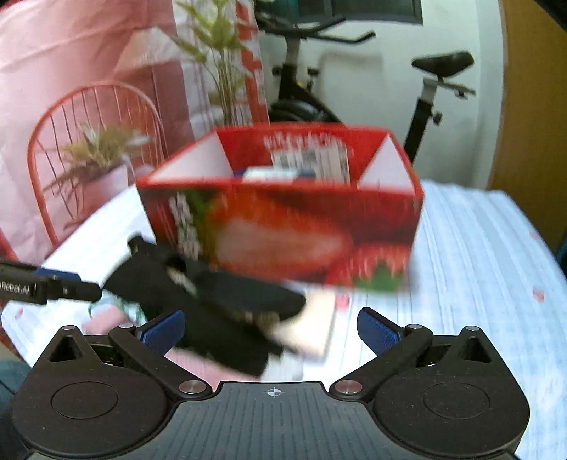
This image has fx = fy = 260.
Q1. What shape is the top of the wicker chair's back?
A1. Rounded, like an arch.

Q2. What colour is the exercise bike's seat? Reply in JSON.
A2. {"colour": "black"}

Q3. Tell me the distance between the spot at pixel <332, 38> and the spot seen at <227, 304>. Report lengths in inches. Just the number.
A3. 50.2

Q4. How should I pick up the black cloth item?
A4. Pinch a raised fold and lift gently.

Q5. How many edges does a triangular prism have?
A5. A triangular prism has nine edges.

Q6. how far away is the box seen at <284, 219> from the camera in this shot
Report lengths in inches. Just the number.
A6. 9.8

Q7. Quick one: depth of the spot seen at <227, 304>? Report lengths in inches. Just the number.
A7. 8.5

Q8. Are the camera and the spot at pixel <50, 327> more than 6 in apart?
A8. Yes.

